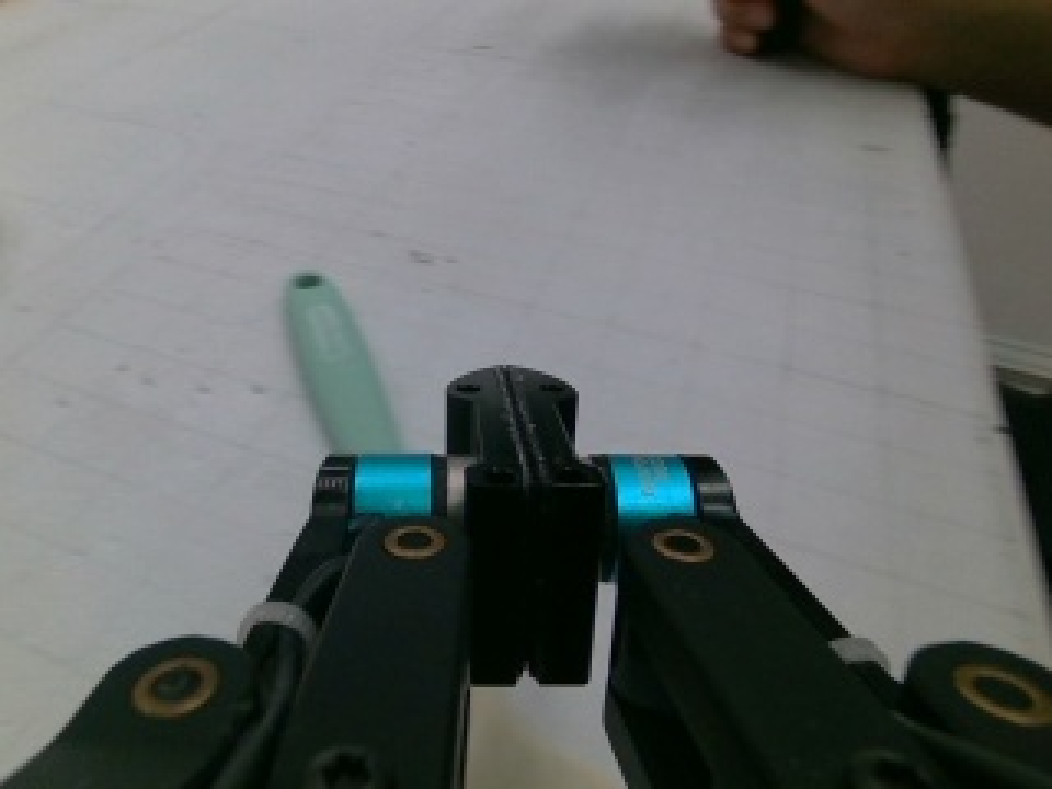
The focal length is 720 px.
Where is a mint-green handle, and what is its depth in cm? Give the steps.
Location: (343, 386)
Edge pixels: (306, 378), (371, 353)
Size in the image = √((371 − 306)² + (378 − 353)²) = 70 px
Real size ≈ 1.8 cm
Depth = focal length × real size ÷ size in the image = 720 × 1.8 ÷ 70 = 18.5 cm
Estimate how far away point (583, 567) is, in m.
0.078
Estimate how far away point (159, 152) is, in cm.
28.7
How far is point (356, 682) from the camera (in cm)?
5.3
